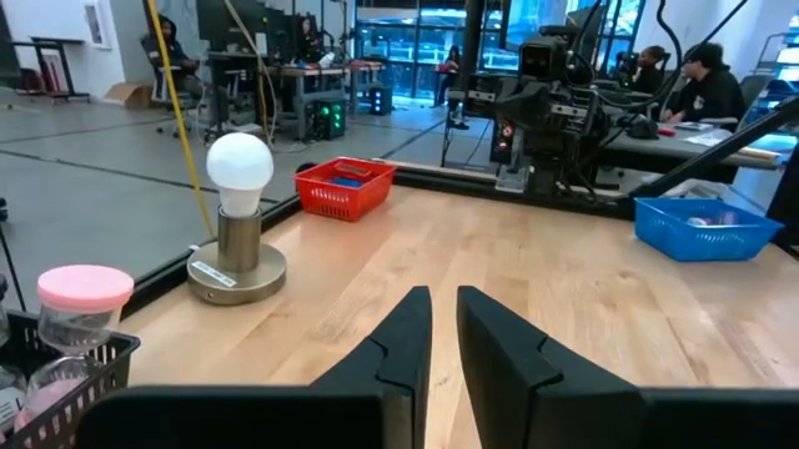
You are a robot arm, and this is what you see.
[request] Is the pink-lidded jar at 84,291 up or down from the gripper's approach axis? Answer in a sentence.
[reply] For pointing at the pink-lidded jar at 84,291, the required vertical shift in gripper coordinates is down.
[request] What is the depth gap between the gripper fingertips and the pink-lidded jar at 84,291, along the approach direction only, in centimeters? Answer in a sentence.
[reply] Ignoring sideways offset, the pink-lidded jar at 84,291 is ahead of the fingertips along the gripper's pointing direction by 9.6 centimeters.
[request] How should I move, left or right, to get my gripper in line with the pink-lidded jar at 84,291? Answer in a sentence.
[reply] Horizontally, the pink-lidded jar at 84,291 is offset from the gripper to the left.
